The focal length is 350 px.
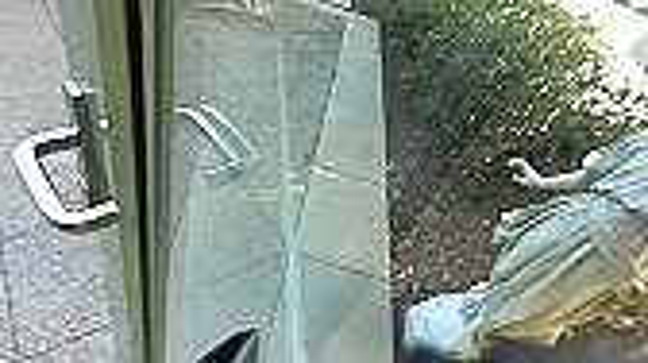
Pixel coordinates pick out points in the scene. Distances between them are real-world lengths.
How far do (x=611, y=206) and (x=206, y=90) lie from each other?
889 mm

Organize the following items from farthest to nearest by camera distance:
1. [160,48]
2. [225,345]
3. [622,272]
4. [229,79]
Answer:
[622,272] > [229,79] > [160,48] > [225,345]

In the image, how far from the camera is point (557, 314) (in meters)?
0.882

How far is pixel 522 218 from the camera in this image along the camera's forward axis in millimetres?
983

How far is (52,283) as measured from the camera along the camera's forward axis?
122.7cm

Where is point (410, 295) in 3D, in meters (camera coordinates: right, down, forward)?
(0.408, 0.533, 1.631)

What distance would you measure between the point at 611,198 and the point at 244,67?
2.803 ft

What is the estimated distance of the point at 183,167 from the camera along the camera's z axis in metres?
0.390

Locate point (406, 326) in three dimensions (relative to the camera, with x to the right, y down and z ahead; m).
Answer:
(0.359, 0.624, 1.502)

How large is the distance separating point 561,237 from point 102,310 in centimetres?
149.4

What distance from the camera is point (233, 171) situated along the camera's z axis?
467 mm

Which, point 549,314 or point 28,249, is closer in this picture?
point 549,314

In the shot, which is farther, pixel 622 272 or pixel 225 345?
pixel 622 272

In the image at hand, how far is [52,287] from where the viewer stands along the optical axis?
47.96 inches

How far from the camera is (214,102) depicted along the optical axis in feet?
1.238

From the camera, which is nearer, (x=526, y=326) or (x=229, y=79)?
(x=229, y=79)

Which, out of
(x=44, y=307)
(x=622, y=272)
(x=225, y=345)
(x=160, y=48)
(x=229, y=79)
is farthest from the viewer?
(x=44, y=307)

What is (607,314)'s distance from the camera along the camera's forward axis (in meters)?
0.844

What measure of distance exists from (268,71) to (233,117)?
0.242 feet

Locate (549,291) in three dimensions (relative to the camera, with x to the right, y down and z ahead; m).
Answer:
(0.563, 0.274, 0.868)

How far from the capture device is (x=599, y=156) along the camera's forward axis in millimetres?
872

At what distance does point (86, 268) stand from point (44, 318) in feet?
0.743

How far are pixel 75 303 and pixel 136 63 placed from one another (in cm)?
129.0
